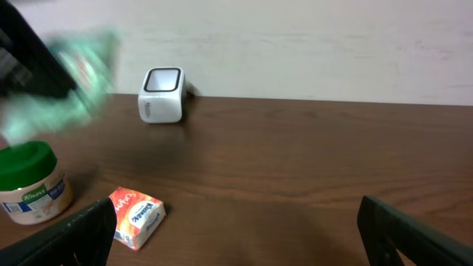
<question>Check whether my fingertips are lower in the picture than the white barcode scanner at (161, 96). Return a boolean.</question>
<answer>True.</answer>
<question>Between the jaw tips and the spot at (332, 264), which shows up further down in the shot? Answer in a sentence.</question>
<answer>In the shot, the spot at (332, 264) appears further down.</answer>
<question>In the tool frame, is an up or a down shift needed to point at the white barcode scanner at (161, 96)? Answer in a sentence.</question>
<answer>In the gripper's own frame, pointing straight at the white barcode scanner at (161, 96) requires the gripper to move down.</answer>
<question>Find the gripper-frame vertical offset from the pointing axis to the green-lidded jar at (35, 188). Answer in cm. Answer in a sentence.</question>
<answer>The TCP, moving up or down in the gripper's own frame to center on the green-lidded jar at (35, 188), needs to go 9.9 centimetres down.</answer>
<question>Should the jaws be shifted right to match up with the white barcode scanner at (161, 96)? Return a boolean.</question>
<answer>false</answer>
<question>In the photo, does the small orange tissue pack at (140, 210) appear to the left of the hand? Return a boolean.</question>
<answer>true</answer>
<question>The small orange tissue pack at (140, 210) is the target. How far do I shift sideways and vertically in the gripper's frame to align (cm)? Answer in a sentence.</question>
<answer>In the tool frame, pointing the fingers straight at the small orange tissue pack at (140, 210) calls for a shift of 10.8 centimetres left and 12.5 centimetres down.</answer>
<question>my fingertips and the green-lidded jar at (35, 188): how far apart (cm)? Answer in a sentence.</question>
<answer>The distance separating the green-lidded jar at (35, 188) from the fingertips is 28.7 centimetres.</answer>
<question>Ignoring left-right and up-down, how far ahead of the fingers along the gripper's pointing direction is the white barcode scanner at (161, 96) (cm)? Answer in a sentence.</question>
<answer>The forward offset of the white barcode scanner at (161, 96) from the gripper's fingertips along the gripper's axis is 39.0 centimetres.</answer>
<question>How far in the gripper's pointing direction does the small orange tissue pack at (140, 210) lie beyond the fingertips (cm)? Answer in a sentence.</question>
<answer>Projected onto the approach axis, the distance from the fingertips to the small orange tissue pack at (140, 210) comes to 13.9 centimetres.</answer>
